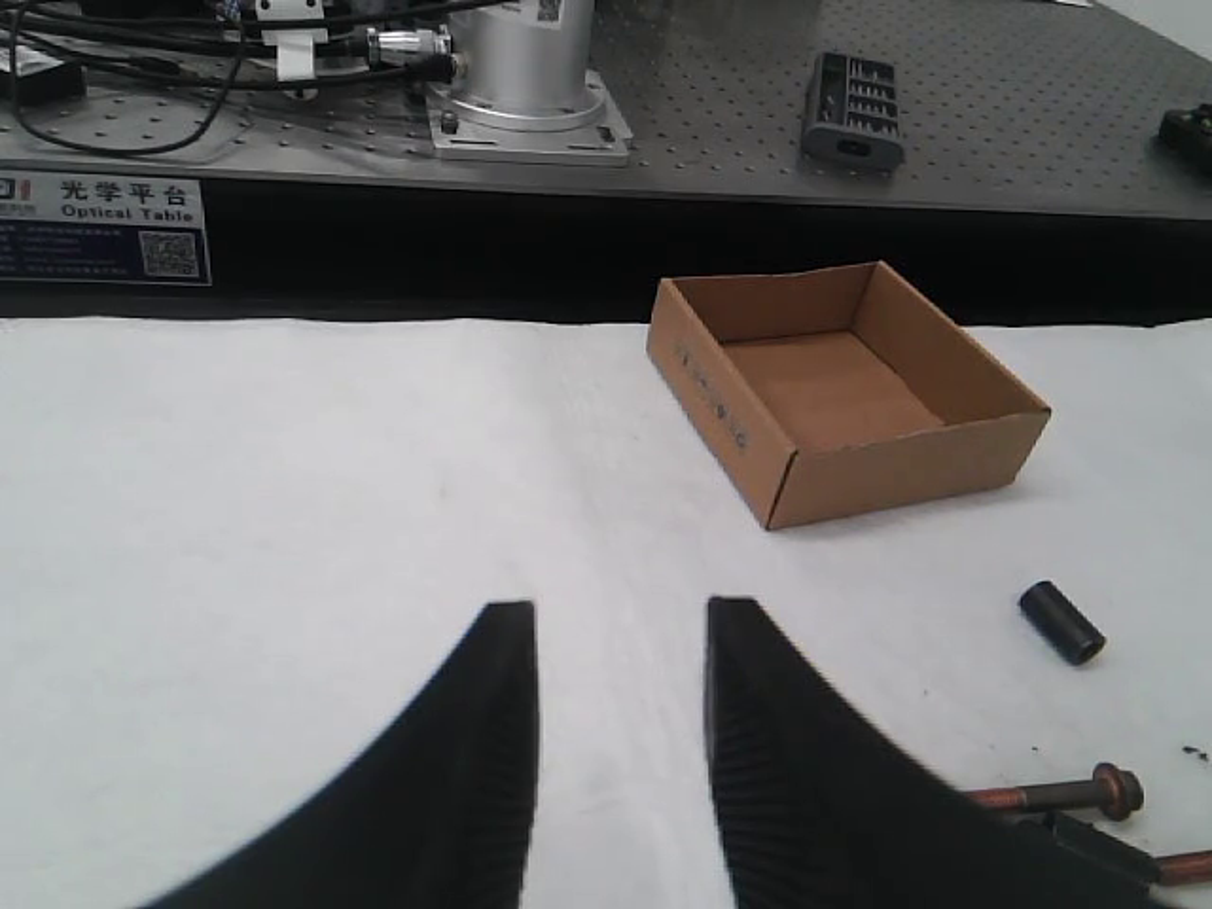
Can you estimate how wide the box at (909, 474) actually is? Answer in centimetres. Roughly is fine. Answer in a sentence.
The breadth of the box at (909, 474) is about 17 cm.

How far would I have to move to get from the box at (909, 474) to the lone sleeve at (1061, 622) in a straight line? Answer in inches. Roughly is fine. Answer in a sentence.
The straight-line distance between the box at (909, 474) and the lone sleeve at (1061, 622) is 4 in.

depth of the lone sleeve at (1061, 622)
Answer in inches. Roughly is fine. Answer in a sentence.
From where the picture was taken, the lone sleeve at (1061, 622) is about 16 in away.

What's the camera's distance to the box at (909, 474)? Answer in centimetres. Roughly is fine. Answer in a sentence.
Measured from the camera, the box at (909, 474) is 45 cm away.

